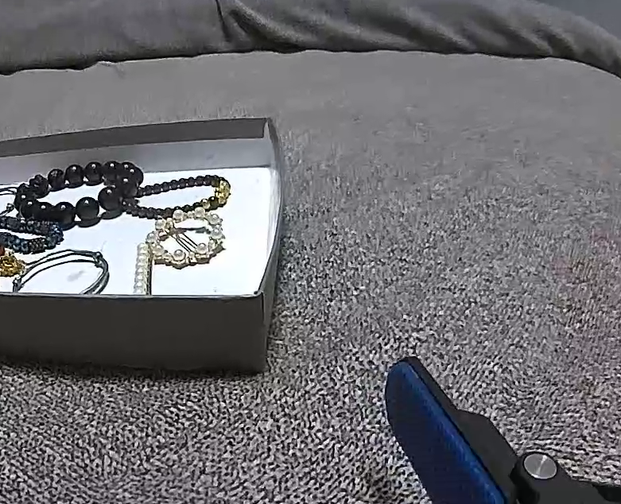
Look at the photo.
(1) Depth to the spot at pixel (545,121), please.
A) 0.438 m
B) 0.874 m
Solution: A) 0.438 m
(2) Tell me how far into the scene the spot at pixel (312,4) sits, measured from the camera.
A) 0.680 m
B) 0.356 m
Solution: A) 0.680 m
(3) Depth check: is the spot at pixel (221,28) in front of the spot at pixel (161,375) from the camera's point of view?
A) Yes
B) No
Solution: B) No
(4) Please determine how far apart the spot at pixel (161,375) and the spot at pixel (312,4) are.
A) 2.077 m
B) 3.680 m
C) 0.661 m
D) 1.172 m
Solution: C) 0.661 m
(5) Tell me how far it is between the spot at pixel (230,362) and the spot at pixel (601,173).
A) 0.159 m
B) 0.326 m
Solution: B) 0.326 m
